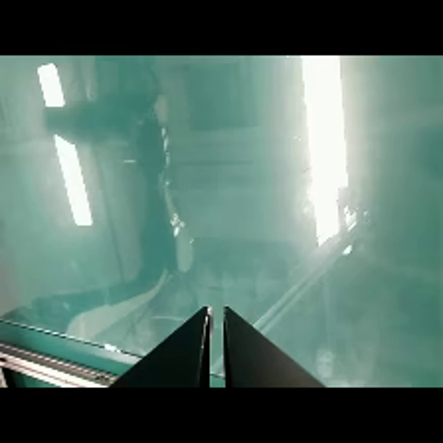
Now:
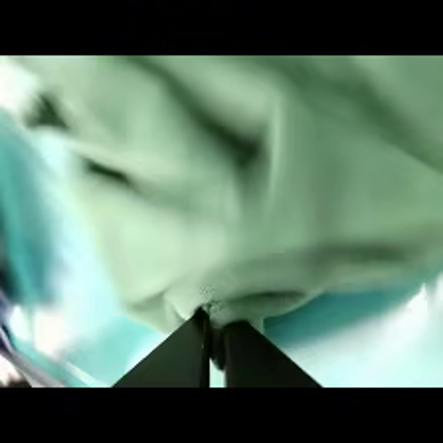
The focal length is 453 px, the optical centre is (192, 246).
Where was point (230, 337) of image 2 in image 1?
on the gripper
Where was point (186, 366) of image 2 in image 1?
on the gripper
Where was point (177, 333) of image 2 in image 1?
on the gripper
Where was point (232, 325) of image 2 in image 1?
on the gripper
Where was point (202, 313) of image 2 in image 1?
on the gripper
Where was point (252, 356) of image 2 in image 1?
on the gripper
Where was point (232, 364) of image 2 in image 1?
on the gripper
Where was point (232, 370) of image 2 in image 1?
on the gripper
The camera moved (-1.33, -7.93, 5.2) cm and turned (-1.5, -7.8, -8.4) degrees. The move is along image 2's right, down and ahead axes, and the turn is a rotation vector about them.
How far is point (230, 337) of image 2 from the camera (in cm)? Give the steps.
Match in image 1: it moves with the camera, so can't triangulate
Depth ≈ 16.3 cm
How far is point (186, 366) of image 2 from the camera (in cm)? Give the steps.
Match in image 1: it moves with the camera, so can't triangulate
Depth ≈ 13.9 cm
